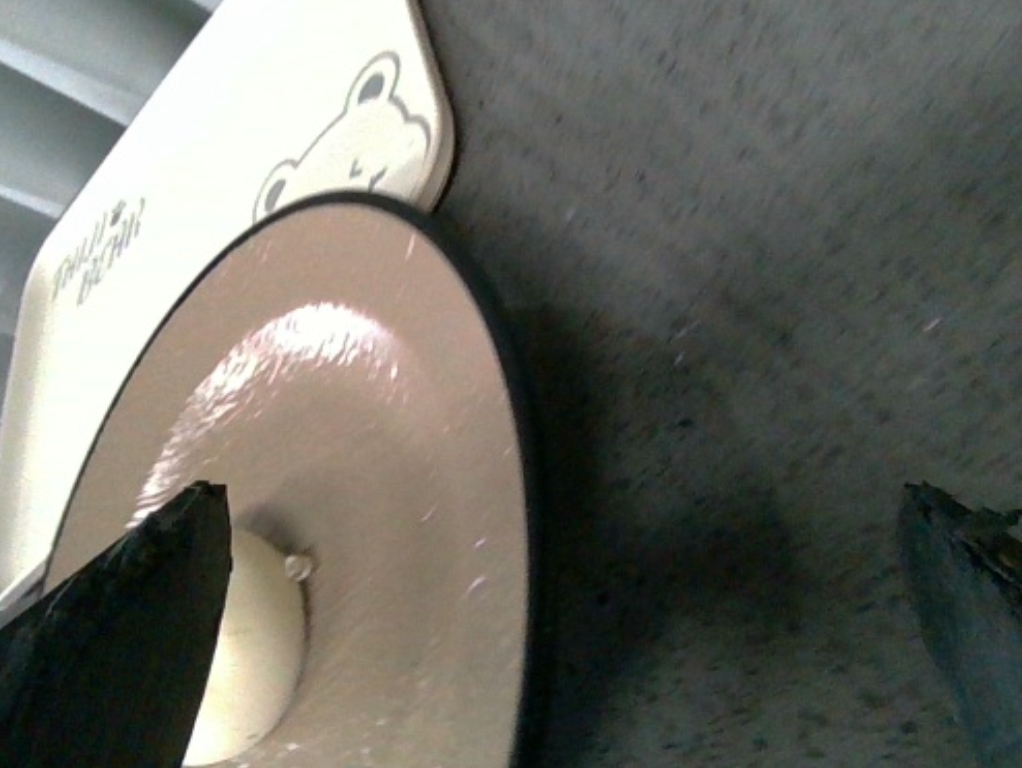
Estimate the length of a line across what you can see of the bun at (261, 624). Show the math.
Real size ≈ 5.0 cm
Endpoints: (235, 755), (277, 548)
Apparent size = √((277 − 235)² + (755 − 548)²) = 211 px
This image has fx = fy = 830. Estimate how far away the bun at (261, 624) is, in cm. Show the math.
Distance = focal length × real size ÷ apparent size = 830 × 5.0 ÷ 211 = 19.7 cm
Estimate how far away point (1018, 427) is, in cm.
13.1
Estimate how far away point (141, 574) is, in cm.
7.8
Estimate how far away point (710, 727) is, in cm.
15.0
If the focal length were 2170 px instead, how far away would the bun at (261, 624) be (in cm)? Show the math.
Distance = focal length × real size ÷ apparent size = 2170 × 5.0 ÷ 211 = 51.4 cm
